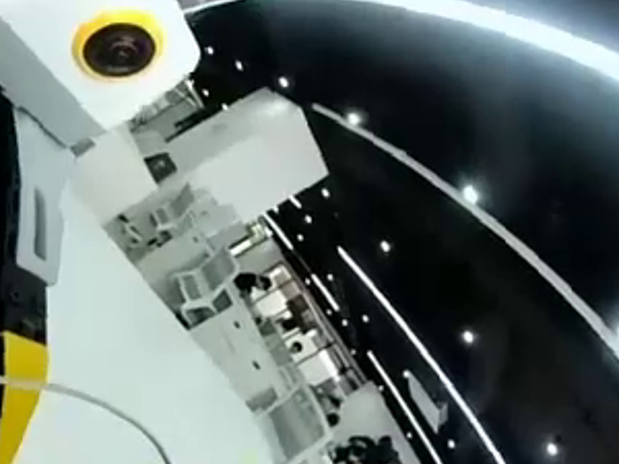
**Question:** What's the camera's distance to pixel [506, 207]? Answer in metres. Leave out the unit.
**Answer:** 2.98

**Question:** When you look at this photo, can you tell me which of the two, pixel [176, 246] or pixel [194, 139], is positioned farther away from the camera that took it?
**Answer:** pixel [194, 139]

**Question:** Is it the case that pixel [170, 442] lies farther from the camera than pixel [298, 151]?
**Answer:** no

